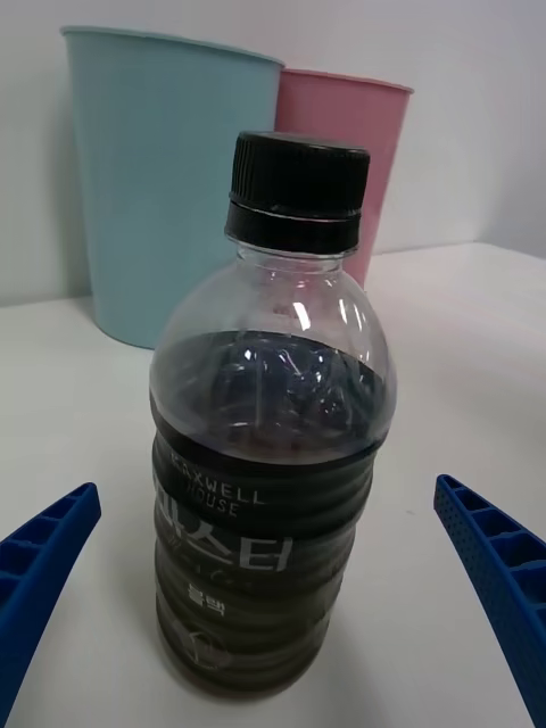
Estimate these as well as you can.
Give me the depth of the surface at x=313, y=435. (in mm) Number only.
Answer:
103
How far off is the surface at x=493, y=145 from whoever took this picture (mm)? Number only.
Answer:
778
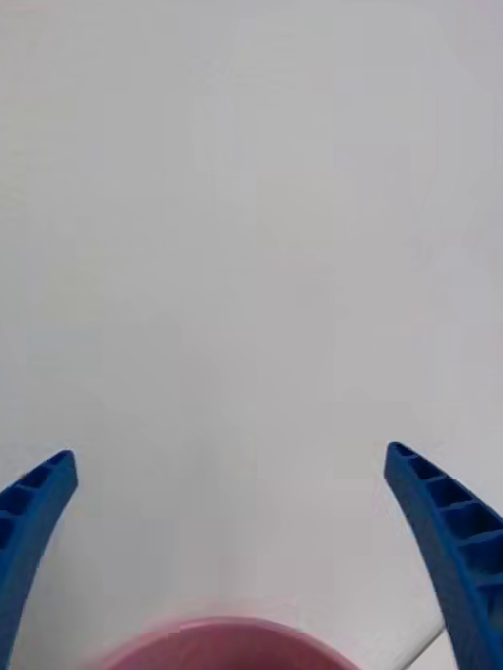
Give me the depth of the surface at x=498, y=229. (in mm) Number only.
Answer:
354
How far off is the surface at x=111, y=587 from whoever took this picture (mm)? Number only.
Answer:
215
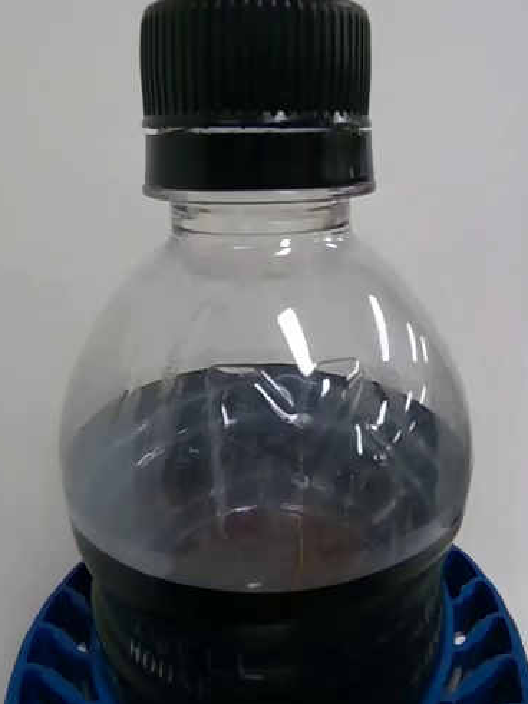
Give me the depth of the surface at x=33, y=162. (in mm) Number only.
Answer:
163
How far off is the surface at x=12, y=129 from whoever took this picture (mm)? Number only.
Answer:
158
